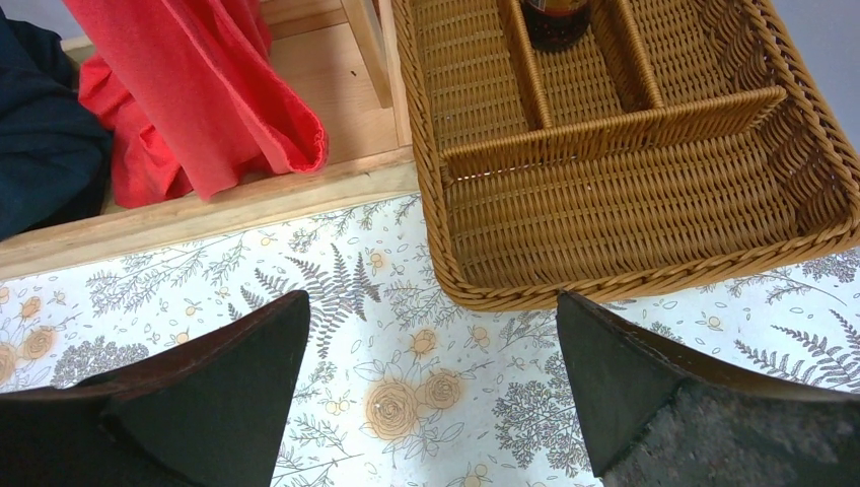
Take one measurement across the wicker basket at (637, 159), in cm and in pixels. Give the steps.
Real span ~ 29.4 cm
Opposite edges: (416, 160), (829, 111)
Span in the image = sqrt((829 - 416)**2 + (160 - 111)**2) = 416 px
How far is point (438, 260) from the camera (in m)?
0.304
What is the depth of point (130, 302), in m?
0.395
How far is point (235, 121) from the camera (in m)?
0.283
